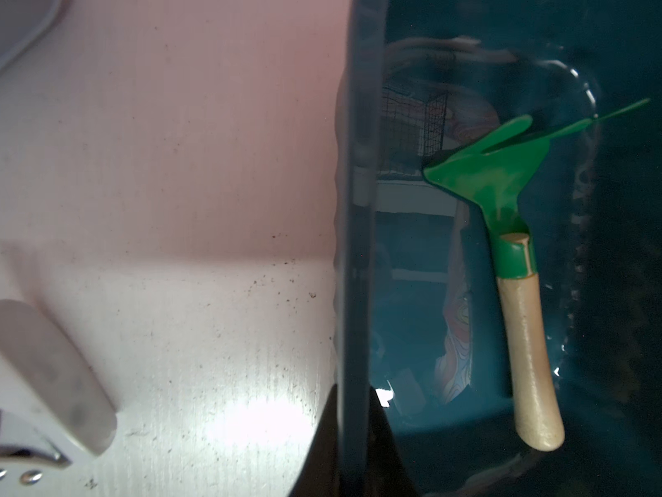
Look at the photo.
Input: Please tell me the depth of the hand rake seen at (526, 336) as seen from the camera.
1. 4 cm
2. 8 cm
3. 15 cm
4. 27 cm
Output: 3.
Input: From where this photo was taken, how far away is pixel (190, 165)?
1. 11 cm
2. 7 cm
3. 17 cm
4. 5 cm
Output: 1.
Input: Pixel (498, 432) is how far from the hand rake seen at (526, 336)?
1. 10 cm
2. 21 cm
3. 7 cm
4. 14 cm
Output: 3.
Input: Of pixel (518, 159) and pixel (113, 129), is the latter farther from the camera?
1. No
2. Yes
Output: 1.
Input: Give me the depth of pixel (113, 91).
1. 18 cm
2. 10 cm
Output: 2.
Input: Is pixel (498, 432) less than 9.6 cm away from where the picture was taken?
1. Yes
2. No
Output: 2.
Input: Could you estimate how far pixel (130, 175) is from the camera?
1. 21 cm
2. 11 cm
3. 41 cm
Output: 2.
